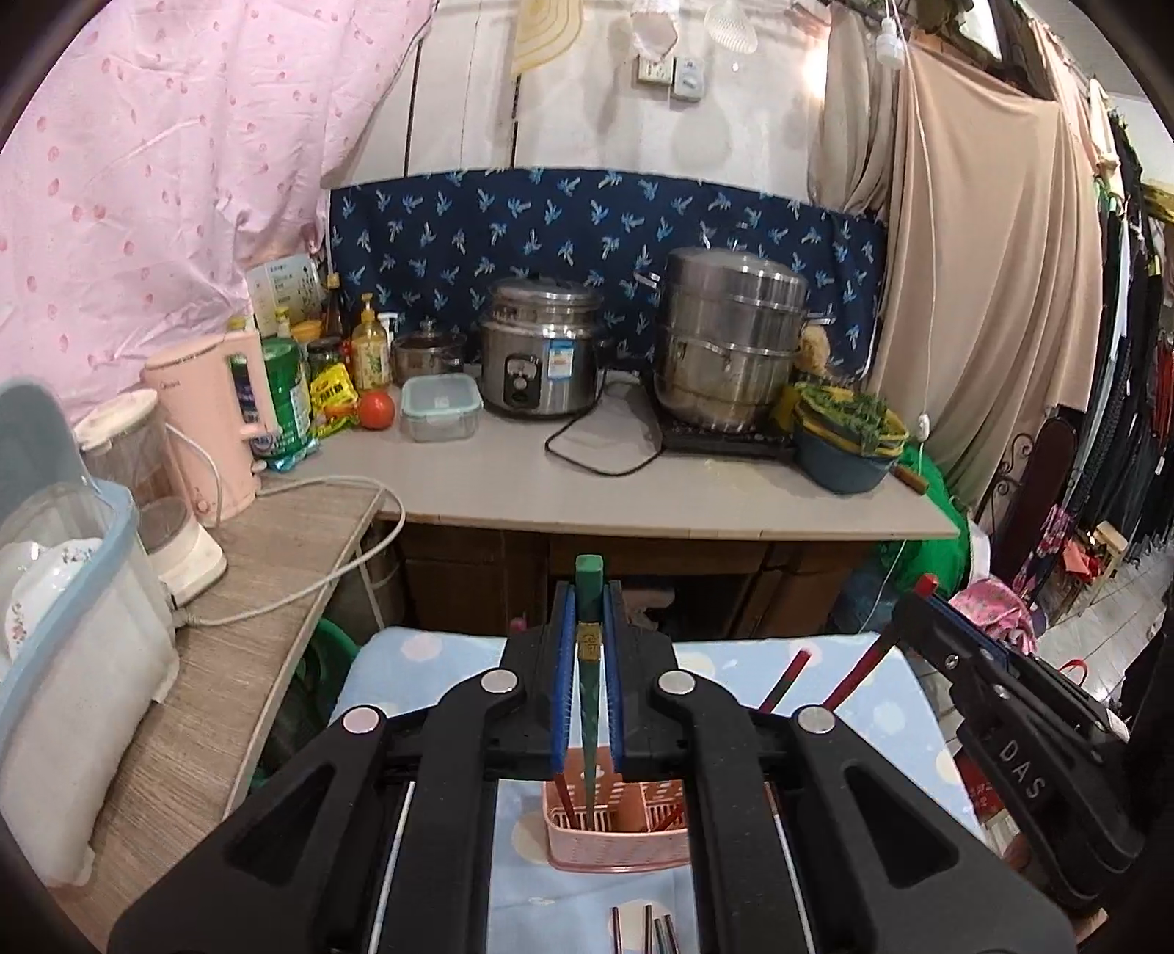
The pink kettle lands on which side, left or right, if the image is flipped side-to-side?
right

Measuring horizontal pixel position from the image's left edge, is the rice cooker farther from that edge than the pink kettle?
yes

